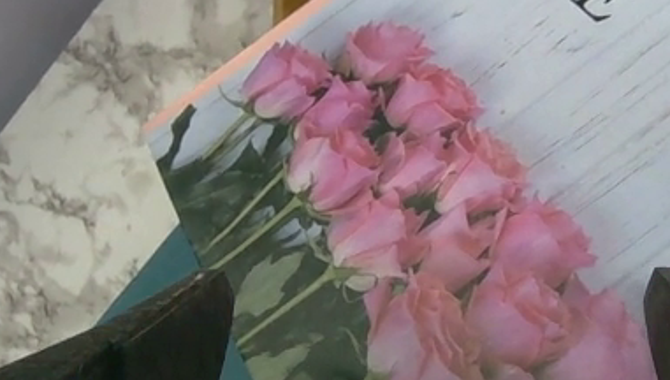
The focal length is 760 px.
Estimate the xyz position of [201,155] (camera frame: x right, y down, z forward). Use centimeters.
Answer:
(-3.6, -1.0, 22.5)

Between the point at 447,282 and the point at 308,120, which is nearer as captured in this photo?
the point at 447,282

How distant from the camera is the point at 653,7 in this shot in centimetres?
17.6

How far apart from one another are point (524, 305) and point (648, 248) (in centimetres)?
2.8

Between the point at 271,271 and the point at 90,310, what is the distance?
465mm

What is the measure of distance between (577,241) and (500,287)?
0.02m

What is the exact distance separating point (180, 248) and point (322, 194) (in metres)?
0.09

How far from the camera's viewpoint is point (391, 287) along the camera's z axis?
175mm

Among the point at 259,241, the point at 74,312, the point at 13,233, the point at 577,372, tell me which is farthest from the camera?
the point at 13,233

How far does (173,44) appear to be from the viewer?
0.71 metres

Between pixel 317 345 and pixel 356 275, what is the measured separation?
0.060 feet

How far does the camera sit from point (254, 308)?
7.49 inches

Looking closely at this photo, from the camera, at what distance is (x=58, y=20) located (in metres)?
0.82

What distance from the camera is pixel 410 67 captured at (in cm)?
20.4

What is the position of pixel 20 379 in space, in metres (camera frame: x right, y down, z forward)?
(-0.037, 0.023, 0.099)

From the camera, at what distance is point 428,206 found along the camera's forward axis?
0.18 meters

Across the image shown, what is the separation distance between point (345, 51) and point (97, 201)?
49.6 centimetres

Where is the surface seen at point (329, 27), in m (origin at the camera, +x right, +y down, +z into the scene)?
(-0.001, -0.048, 0.228)

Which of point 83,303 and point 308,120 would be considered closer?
point 308,120

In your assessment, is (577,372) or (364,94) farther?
(364,94)

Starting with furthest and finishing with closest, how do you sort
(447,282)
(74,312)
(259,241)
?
(74,312) > (259,241) > (447,282)

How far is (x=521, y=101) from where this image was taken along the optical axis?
0.18 meters

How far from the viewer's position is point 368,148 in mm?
197
